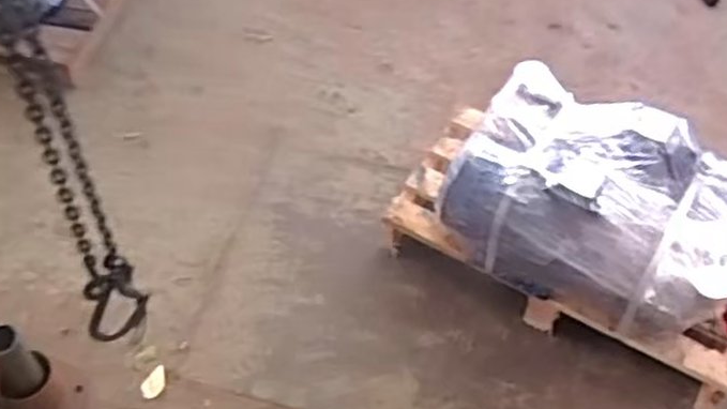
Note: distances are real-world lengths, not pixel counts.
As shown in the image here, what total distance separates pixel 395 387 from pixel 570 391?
1.166 feet

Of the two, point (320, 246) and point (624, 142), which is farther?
point (320, 246)

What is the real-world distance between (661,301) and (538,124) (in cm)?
43.2

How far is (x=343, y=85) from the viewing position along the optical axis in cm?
222.7

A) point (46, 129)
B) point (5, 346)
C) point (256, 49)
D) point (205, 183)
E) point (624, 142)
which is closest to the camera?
point (46, 129)

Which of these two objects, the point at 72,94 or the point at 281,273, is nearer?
the point at 281,273

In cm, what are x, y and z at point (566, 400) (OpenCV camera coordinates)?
(40.9, 39.5, 158.5)

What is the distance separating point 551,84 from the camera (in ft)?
5.634

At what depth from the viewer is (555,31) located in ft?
7.849

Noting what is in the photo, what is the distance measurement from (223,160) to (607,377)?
3.452 feet

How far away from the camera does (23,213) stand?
1.897m

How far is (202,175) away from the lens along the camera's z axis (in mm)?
1985

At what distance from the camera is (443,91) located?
2.202m

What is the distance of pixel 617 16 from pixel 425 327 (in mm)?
1278

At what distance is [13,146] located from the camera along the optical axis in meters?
2.136

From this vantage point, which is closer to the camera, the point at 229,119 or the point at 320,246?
the point at 320,246

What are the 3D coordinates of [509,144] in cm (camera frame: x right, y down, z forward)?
(29.3, -12.1, 161.4)

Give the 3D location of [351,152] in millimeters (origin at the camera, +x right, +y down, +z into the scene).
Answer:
(-30, -133, 2058)

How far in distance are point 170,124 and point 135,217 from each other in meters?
0.350

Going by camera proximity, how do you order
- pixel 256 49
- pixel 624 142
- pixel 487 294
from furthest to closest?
pixel 256 49, pixel 487 294, pixel 624 142

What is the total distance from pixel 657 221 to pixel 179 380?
972 mm

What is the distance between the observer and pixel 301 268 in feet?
5.878

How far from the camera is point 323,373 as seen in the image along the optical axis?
5.286ft
